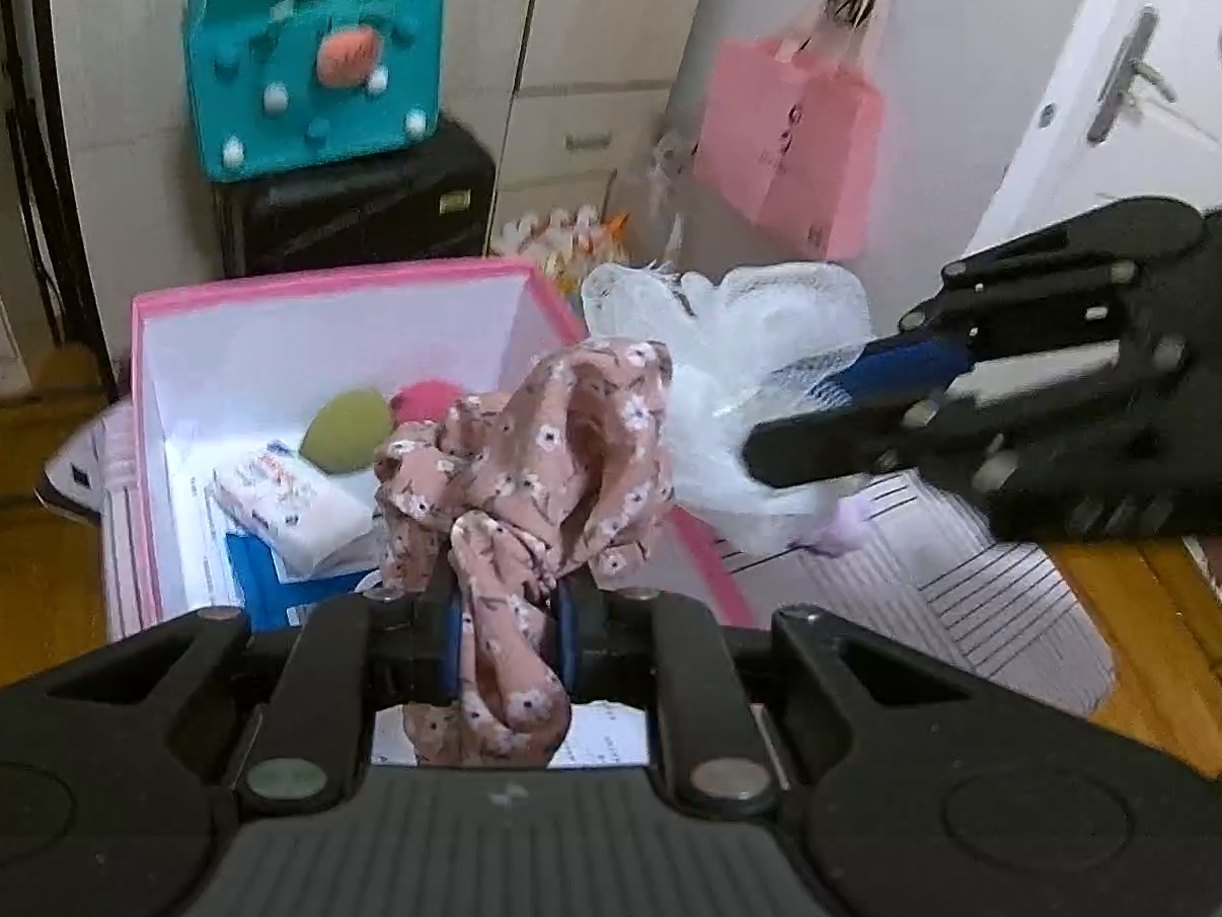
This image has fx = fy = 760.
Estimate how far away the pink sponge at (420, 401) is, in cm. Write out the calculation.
Actual size ≈ 3.8 cm
Endpoints: (390, 406), (462, 396)
Size in pixels = sqrt((462 - 390)^2 + (406 - 396)^2) = 73 px
Distance from the camera = focal length * actual size / size in pixels = 760 * 3.8 / 73 = 39.6 cm
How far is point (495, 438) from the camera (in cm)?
13.8
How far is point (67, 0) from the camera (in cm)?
72.1
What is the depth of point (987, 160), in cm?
79.3
